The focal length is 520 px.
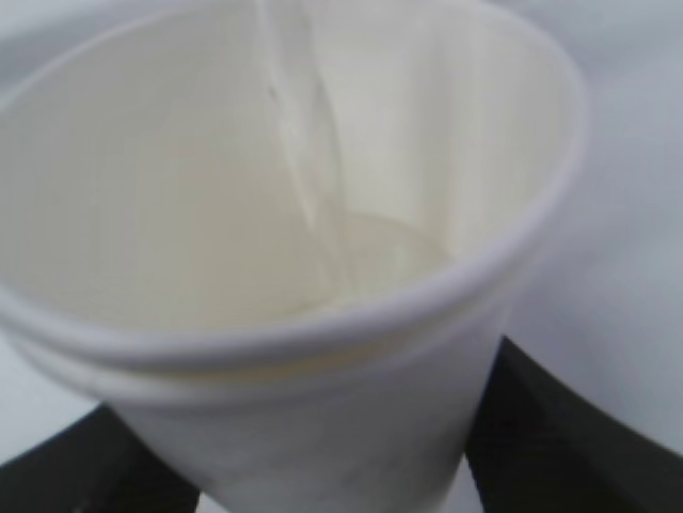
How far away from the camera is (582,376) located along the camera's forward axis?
0.166 meters

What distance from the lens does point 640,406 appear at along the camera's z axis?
0.157 meters

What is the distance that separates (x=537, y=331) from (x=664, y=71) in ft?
0.491

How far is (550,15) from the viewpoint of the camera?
285 mm

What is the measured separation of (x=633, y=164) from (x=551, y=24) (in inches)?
4.23

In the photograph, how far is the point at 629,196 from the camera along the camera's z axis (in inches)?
8.02

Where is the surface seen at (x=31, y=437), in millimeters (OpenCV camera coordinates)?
(-113, 72, 190)

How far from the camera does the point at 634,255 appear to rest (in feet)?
0.616

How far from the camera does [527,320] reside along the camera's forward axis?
18.1 centimetres

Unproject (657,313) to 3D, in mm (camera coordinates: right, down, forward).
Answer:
(103, 25, 173)

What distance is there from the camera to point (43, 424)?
19.3 cm

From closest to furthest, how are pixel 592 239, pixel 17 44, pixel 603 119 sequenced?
pixel 592 239, pixel 603 119, pixel 17 44

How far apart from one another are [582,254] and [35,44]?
399mm

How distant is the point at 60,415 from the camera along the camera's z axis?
194mm

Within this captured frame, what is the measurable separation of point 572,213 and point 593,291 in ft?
0.116

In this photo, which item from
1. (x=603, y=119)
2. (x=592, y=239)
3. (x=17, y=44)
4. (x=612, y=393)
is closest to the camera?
(x=612, y=393)

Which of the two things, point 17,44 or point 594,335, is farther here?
point 17,44

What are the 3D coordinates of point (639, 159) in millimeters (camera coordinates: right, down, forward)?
(119, -31, 213)

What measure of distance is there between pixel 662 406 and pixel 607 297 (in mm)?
38

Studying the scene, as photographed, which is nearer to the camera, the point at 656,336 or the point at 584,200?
the point at 656,336

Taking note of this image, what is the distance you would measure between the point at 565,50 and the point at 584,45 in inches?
0.43

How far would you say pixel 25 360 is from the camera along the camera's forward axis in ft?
0.676
